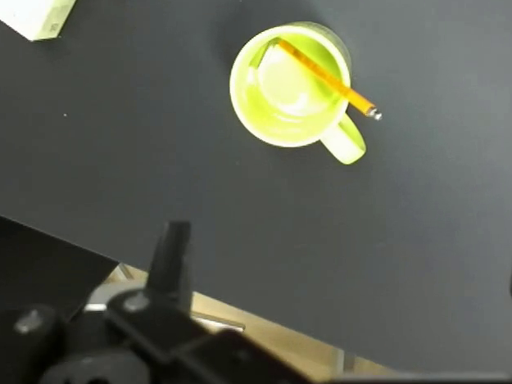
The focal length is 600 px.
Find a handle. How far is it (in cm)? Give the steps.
Position in the image: (342, 140)
Endpoints: (332, 126), (360, 157)
Size in the image = √((360 − 332)² + (157 − 126)²) = 42 px
Real size ≈ 3.3 cm
Depth = focal length × real size / size in the image = 600 × 3.3 / 42 = 47.1 cm
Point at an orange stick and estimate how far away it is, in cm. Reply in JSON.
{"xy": [349, 92], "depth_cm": 40.3}
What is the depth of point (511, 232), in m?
0.525
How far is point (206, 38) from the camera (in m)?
0.525
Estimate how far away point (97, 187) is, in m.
0.588
